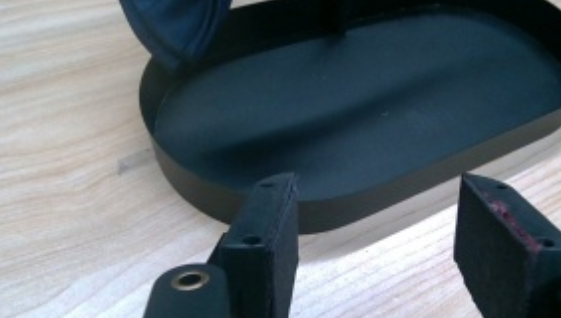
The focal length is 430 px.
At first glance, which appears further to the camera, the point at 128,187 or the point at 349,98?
the point at 349,98

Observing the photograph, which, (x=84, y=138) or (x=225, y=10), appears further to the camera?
(x=84, y=138)

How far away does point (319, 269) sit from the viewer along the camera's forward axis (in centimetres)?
19.7

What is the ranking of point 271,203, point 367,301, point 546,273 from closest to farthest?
point 546,273
point 271,203
point 367,301

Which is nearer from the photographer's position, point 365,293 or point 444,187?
point 365,293

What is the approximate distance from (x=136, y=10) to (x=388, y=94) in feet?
0.50

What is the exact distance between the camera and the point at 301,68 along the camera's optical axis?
286 millimetres

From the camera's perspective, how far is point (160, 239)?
0.678ft

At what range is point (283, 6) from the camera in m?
0.29

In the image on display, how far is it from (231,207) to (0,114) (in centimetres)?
14.8

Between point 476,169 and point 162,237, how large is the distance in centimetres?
17.4

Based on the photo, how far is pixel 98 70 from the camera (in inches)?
11.10

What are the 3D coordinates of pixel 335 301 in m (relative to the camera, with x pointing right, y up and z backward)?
(0.025, -0.063, -0.187)

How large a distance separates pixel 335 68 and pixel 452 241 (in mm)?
139

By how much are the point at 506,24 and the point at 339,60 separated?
0.15 m

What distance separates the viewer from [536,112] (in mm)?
269

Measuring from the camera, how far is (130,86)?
27.4 centimetres

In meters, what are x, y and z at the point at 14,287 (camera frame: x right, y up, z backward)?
(-0.110, -0.054, -0.191)

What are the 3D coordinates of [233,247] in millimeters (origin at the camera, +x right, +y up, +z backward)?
(-8, -15, -74)

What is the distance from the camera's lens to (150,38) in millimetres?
196

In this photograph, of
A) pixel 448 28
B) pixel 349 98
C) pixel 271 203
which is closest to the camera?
pixel 271 203

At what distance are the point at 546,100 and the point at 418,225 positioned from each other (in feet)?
0.49

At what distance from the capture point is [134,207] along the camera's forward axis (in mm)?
218
